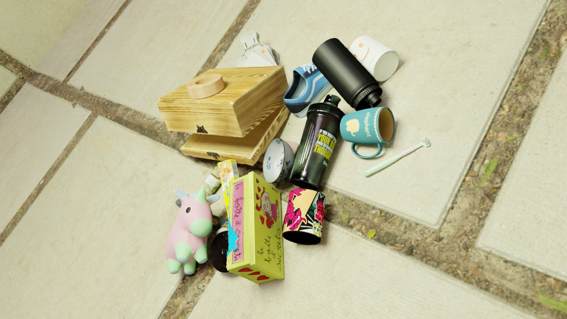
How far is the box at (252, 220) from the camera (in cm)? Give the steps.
Endpoints: (255, 173), (255, 283)
Real span ≈ 24.6 cm
Span in the image = 283 - 173 = 110 px
Focal length ≈ 410 px
Distance from the camera = focal length × real span / span in the image = 410 × 24.6 / 110 = 91.7 cm
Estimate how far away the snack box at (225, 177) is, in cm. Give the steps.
Endpoints: (218, 162), (229, 215)
Real span ≈ 13.6 cm
Span in the image = √((229 - 218)² + (215 - 162)²) = 54 px
Distance from the camera = focal length × real span / span in the image = 410 × 13.6 / 54 = 103.3 cm
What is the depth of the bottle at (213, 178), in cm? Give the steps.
Endpoints: (215, 164), (207, 195)
Real span ≈ 8.7 cm
Span in the image = √((215 - 207)² + (195 - 164)²) = 32 px
Distance from the camera = focal length × real span / span in the image = 410 × 8.7 / 32 = 111.5 cm
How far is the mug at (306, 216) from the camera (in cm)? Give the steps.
Endpoints: (304, 188), (304, 244)
Real span ≈ 12.4 cm
Span in the image = 244 - 188 = 56 px
Distance from the camera = focal length × real span / span in the image = 410 × 12.4 / 56 = 90.8 cm
